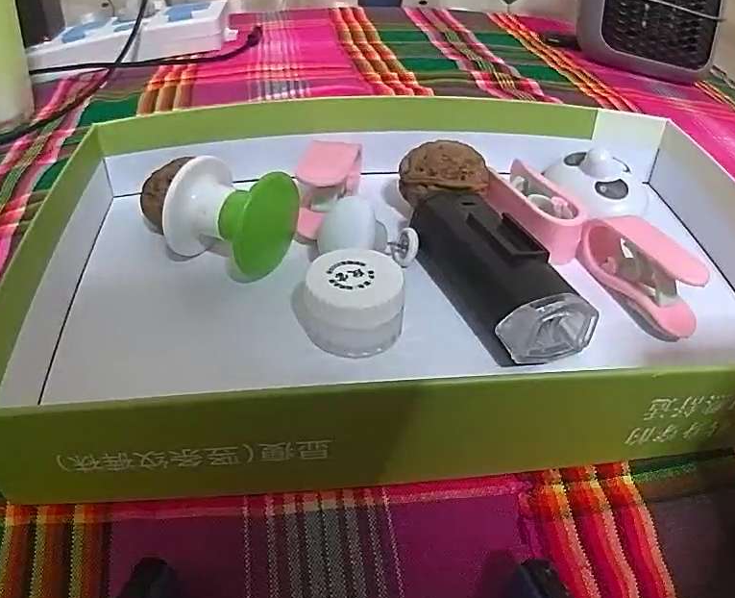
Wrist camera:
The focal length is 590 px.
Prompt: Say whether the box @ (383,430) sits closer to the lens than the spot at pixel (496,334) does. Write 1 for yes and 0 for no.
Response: 1

